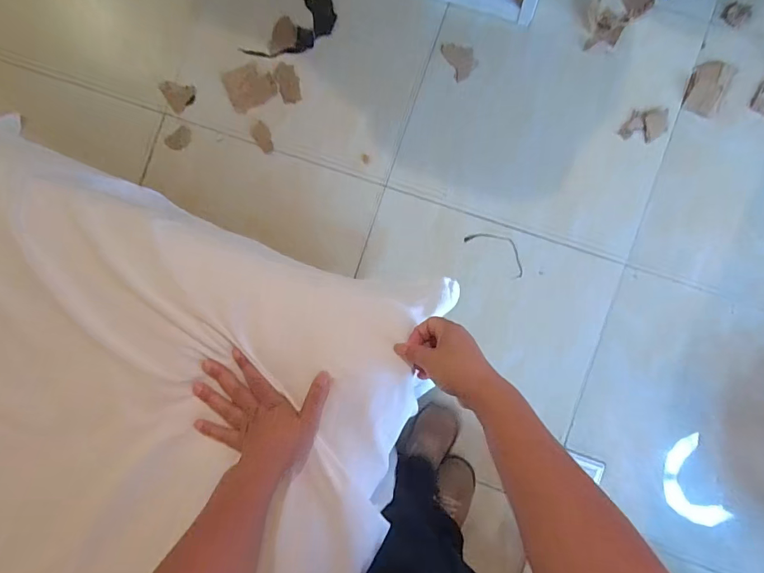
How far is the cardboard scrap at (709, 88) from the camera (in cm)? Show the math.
Edge pixels: (720, 60), (696, 114)
True size ≈ 12.5 cm
Size in pixels = √((720 − 696)² + (114 − 60)²) = 59 px
Focal length ≈ 420 px
Depth = focal length × true size ÷ size in pixels = 420 × 12.5 ÷ 59 = 89.0 cm
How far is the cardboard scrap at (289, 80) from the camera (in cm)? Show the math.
Edge pixels: (281, 62), (295, 103)
True size ≈ 10.2 cm
Size in pixels = √((295 − 281)² + (103 − 62)²) = 43 px
Depth = focal length × true size ÷ size in pixels = 420 × 10.2 ÷ 43 = 99.6 cm
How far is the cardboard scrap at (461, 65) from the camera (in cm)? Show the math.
Edge pixels: (444, 43), (464, 80)
True size ≈ 9.5 cm
Size in pixels = √((464 − 444)² + (80 − 43)²) = 42 px
Depth = focal length × true size ÷ size in pixels = 420 × 9.5 ÷ 42 = 95.0 cm
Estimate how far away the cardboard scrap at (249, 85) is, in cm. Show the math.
Edge pixels: (227, 97), (272, 76)
True size ≈ 11.5 cm
Size in pixels = √((272 − 227)² + (97 − 76)²) = 50 px
Depth = focal length × true size ÷ size in pixels = 420 × 11.5 ÷ 50 = 96.6 cm
